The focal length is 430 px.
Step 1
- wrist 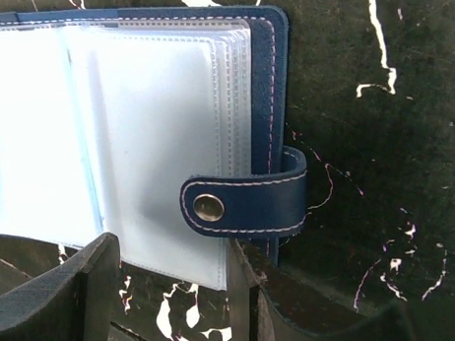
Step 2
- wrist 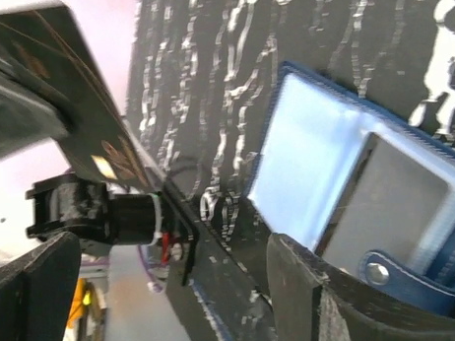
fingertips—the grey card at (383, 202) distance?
0.113 metres

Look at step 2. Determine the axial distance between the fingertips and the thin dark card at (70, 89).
0.057 metres

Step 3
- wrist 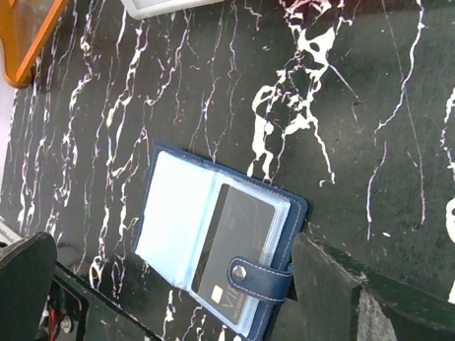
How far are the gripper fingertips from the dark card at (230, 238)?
0.153 metres

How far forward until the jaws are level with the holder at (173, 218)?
0.123 metres

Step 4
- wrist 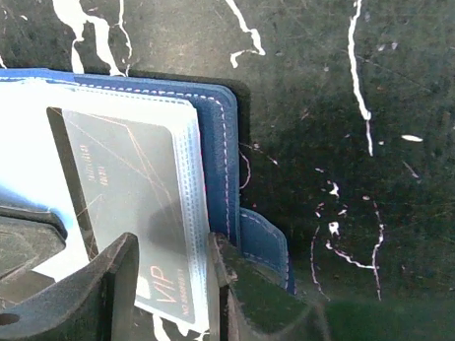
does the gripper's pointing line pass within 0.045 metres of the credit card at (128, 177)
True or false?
true

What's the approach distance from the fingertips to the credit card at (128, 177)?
0.016 metres

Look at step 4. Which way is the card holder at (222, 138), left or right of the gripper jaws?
right

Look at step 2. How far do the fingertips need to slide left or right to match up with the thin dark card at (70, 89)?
left 0.039 metres

